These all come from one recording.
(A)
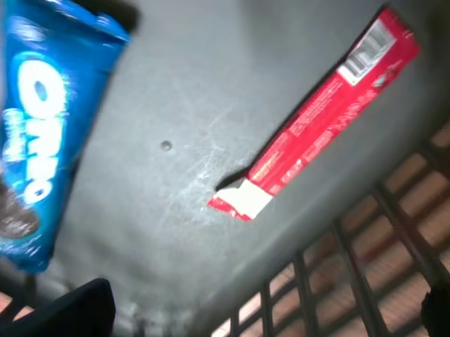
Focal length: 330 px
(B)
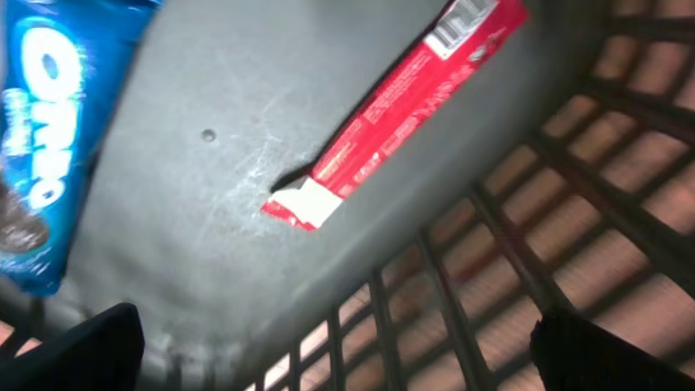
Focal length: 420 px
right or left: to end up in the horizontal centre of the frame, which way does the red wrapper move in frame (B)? left
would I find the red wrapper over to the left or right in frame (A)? right
